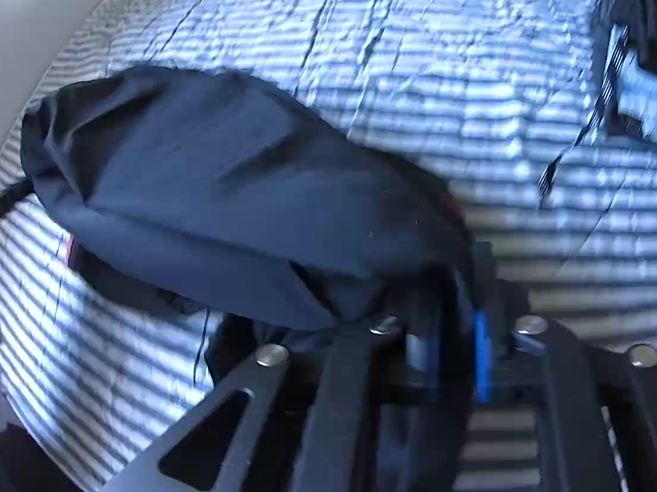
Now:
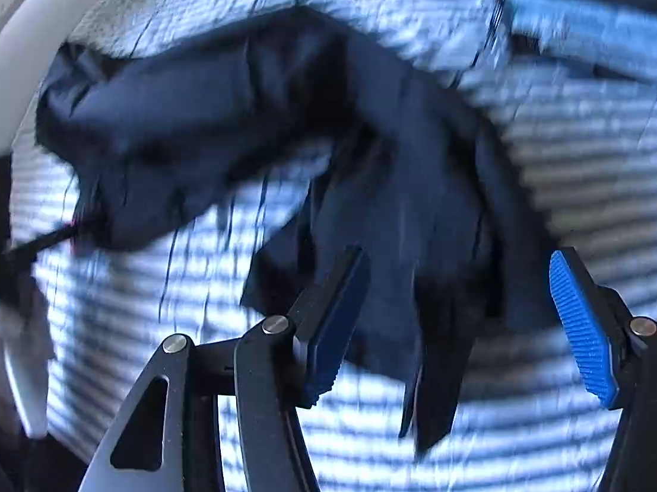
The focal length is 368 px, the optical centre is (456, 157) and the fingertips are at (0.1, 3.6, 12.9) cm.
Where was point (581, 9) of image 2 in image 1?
out of view
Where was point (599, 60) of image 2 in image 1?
out of view
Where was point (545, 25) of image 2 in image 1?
[652, 112]
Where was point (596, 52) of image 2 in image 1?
out of view
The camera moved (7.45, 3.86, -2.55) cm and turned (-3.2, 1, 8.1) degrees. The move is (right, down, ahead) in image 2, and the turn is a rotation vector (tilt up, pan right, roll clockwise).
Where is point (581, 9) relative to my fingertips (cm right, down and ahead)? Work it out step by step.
Same point in image 1: out of view, so can't triangulate
Depth by eye ≈ 28.8 cm
Right of the camera ≈ 10.9 cm
Down from the camera ≈ -12.8 cm
Offset = (right, down, depth) − fingertips = (10.9, -12.8, 28.8) − (0.1, 3.6, 12.9) = (10.8, -16.4, 15.9) cm
If I closed now, would that point be between the fingertips? no
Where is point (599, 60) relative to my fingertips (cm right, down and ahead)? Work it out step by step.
Same point in image 1: out of view, so can't triangulate
Depth by eye ≈ 31.5 cm
Right of the camera ≈ 13.3 cm
Down from the camera ≈ -9.0 cm
Offset = (right, down, depth) − fingertips = (13.3, -9.0, 31.5) − (0.1, 3.6, 12.9) = (13.2, -12.6, 18.6) cm
If I closed now, would that point be between the fingertips? no
